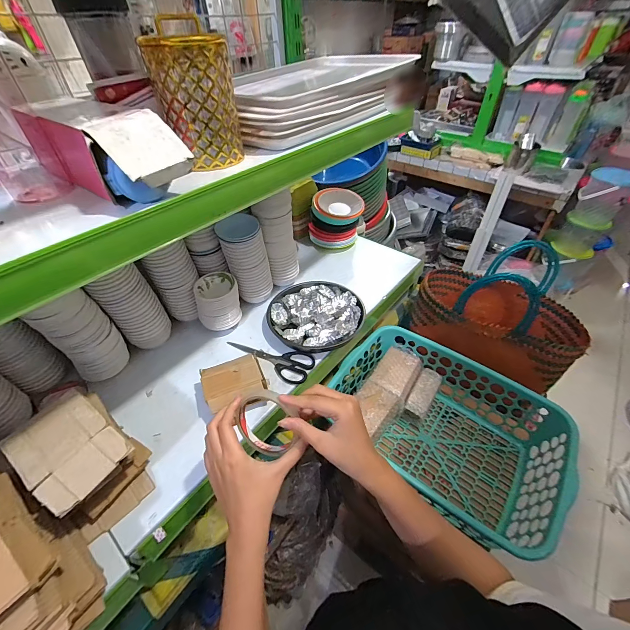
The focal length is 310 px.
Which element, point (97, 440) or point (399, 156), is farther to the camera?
point (399, 156)

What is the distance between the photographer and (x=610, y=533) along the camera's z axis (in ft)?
4.210

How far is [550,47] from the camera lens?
1.579m

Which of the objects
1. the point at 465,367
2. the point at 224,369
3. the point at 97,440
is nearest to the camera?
the point at 97,440

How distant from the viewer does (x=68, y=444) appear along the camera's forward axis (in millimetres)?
389

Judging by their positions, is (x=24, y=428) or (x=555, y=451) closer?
(x=24, y=428)

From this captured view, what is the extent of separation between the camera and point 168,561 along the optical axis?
50.4 cm

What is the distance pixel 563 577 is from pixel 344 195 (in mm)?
1712

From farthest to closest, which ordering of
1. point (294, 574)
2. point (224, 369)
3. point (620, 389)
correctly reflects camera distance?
point (620, 389) → point (294, 574) → point (224, 369)

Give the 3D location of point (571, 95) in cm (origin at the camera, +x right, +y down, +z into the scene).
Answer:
(132.9, -113.5, 158.9)

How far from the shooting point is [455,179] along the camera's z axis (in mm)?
1982

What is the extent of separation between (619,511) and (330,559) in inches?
49.35

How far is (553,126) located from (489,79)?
446mm

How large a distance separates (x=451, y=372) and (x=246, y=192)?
0.625m

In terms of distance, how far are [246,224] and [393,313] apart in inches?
18.99

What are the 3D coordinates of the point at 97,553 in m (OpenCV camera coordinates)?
(-0.290, 0.318, 0.409)

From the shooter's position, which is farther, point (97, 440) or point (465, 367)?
point (465, 367)

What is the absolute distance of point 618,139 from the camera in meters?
1.874

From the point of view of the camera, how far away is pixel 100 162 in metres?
0.307

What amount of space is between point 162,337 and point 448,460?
69.0 cm

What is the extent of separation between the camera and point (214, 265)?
2.234 ft

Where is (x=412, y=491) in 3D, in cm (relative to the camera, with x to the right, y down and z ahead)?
(11.7, 21.2, 36.7)

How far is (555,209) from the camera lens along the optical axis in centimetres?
172.2
